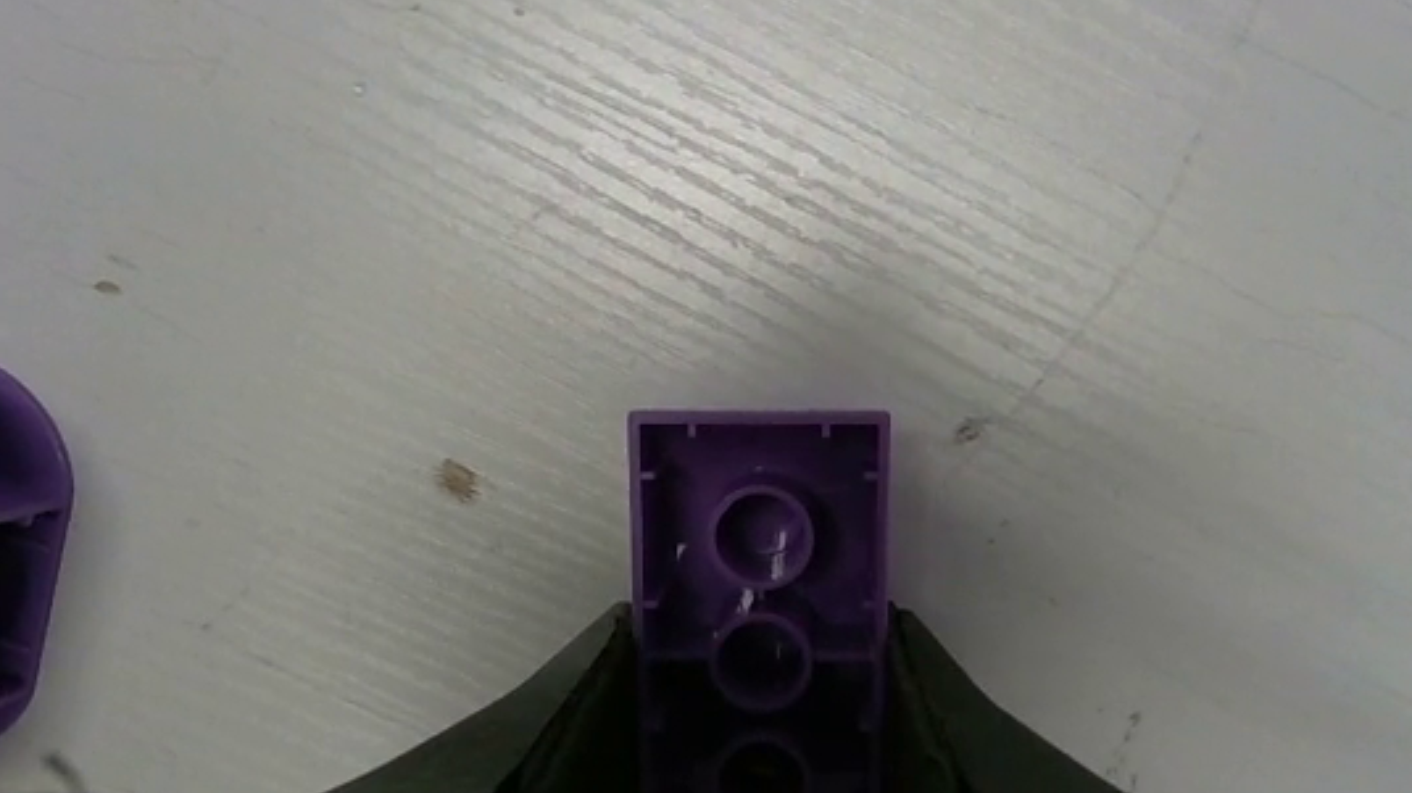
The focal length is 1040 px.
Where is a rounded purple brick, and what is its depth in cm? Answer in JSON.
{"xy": [3, 541], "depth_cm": 14.1}
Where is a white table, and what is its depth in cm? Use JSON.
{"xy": [1152, 185], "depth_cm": 14.0}
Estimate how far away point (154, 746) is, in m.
0.16
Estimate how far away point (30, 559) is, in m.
0.14
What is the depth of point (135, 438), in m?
0.15
